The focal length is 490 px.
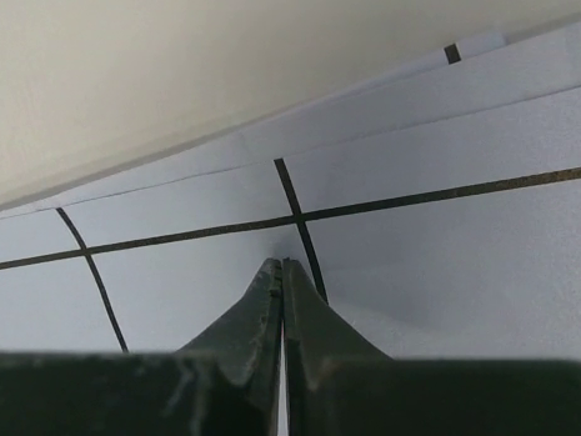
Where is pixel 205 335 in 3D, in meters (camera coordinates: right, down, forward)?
(-0.016, 0.021, 0.089)

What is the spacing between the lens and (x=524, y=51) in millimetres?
110

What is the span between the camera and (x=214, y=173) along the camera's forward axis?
148mm

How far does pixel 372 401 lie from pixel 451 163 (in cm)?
10.2

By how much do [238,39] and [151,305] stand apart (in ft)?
0.321

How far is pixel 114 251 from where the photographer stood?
17.2 cm

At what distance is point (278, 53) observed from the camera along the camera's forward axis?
13.3 cm

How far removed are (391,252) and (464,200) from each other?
25 millimetres

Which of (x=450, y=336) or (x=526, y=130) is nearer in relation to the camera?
(x=526, y=130)

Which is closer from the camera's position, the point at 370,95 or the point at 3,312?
the point at 370,95

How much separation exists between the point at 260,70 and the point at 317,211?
43mm

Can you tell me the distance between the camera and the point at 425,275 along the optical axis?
13.8 centimetres

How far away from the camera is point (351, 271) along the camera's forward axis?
14.5 cm

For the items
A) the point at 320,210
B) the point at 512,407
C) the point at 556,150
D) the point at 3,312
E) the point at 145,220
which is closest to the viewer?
the point at 512,407

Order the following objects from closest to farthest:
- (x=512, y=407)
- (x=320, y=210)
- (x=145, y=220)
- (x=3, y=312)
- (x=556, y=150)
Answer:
(x=512, y=407), (x=556, y=150), (x=320, y=210), (x=145, y=220), (x=3, y=312)

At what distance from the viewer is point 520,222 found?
0.407 ft

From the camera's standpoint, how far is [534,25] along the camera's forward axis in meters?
0.111

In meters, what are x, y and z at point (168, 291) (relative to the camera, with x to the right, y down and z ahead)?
(-0.043, 0.026, 0.171)

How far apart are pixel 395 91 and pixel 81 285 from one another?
5.30 inches

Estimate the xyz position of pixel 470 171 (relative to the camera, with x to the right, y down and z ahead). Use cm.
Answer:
(4.6, -1.2, 12.3)

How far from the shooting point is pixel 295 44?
13.1 centimetres

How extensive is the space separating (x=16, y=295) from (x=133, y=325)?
0.182 feet

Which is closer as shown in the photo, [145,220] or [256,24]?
[256,24]
